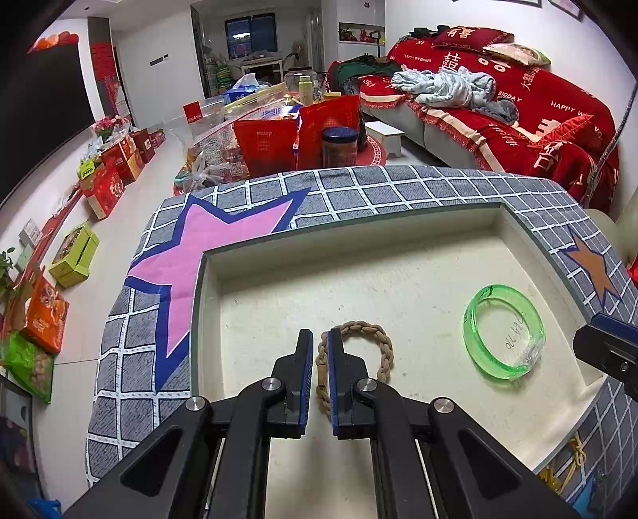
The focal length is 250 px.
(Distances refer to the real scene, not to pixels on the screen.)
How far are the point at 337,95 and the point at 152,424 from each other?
0.984m

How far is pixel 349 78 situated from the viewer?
186.6 cm

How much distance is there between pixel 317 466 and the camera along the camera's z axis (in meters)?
0.106

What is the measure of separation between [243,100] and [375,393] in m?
0.941

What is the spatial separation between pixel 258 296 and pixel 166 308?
85 millimetres

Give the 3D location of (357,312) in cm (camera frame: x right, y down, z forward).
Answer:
(2.5, 2.7, 16.9)

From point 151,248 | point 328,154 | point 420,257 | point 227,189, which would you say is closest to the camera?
point 420,257

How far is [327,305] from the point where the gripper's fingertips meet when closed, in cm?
4.5

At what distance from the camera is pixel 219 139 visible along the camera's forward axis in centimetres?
53.6

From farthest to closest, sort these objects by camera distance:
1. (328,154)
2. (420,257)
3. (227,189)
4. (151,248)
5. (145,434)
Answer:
(328,154), (227,189), (151,248), (420,257), (145,434)

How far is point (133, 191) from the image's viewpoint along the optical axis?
1.526 meters

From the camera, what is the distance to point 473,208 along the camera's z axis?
0.653 feet

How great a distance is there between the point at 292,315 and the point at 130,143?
101.80 inches

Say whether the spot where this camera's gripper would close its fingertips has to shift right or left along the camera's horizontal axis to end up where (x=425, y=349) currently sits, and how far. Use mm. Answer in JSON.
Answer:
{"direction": "right", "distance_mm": 69}

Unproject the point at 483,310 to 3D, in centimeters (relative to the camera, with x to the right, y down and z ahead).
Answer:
(12.7, 2.9, 16.2)

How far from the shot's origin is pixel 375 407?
0.069m

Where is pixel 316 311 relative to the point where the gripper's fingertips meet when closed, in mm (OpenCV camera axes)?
(-3, -8, 41)

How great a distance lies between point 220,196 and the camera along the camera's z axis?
0.276 meters

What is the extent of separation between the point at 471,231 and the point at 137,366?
12.71 inches

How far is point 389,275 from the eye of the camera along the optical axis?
18.8cm

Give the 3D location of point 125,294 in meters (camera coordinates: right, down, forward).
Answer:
(-0.193, 0.021, 0.186)

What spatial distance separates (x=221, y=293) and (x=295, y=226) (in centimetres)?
9.8

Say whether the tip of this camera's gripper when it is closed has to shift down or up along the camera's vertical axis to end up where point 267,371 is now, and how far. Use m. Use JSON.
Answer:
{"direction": "down", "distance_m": 0.027}

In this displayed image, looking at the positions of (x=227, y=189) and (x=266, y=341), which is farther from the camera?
(x=227, y=189)

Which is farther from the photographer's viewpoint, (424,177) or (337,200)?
(424,177)

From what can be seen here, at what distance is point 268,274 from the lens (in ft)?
0.616

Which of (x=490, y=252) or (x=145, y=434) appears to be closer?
(x=145, y=434)
